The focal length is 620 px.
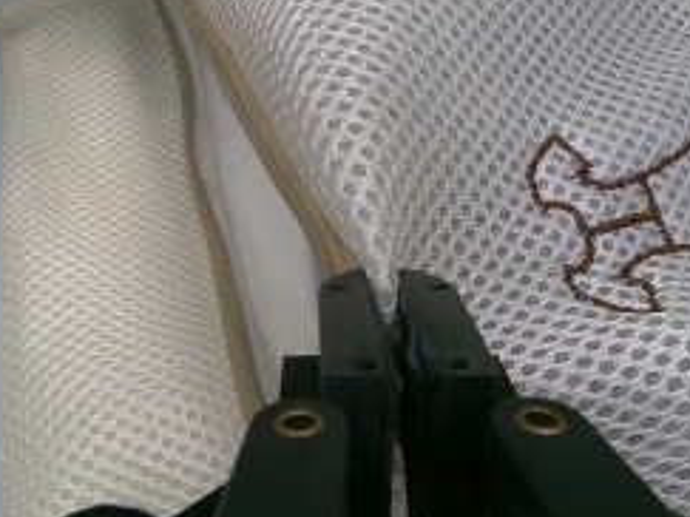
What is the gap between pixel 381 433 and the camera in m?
0.08

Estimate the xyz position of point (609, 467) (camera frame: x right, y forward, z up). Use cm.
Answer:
(2.6, 6.1, -2.1)

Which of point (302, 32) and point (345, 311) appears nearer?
point (345, 311)

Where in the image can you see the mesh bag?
(640, 95)

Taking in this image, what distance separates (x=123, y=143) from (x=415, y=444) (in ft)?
0.55

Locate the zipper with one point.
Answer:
(256, 137)

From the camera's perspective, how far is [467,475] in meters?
0.08

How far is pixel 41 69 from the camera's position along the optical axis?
223 mm

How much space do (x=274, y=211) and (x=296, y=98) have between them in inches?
1.47

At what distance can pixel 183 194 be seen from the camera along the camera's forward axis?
0.20m

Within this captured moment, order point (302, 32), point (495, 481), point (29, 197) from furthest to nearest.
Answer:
1. point (29, 197)
2. point (302, 32)
3. point (495, 481)

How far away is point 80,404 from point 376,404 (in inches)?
4.71

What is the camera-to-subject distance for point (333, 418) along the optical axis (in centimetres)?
6.8

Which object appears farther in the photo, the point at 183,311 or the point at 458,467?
the point at 183,311

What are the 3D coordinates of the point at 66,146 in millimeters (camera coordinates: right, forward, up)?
(-96, 211, 39)

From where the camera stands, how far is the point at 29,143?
21.3 centimetres

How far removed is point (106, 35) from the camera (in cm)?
22.2

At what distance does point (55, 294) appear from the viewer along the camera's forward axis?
0.19m

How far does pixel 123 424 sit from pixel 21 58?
5.91 inches
